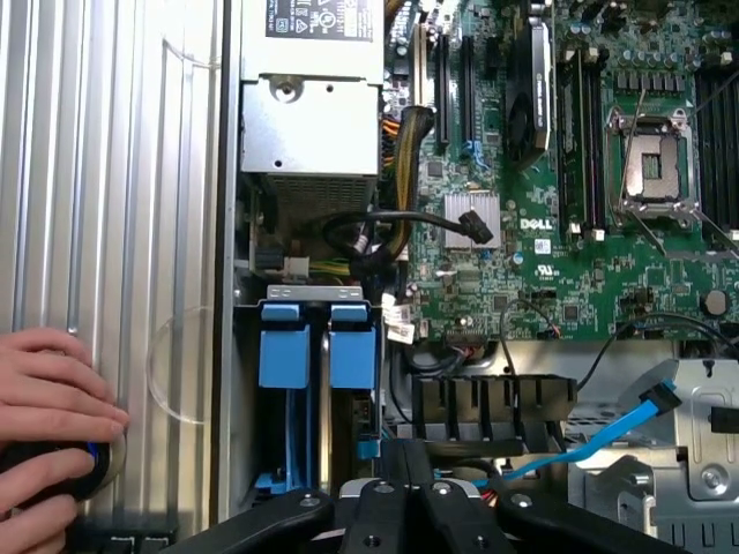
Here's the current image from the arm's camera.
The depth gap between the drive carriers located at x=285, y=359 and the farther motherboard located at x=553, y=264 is 16 cm.
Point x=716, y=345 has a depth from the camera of 37 cm.
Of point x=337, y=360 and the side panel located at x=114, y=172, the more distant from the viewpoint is the side panel located at x=114, y=172.
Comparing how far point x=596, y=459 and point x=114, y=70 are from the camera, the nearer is point x=596, y=459.
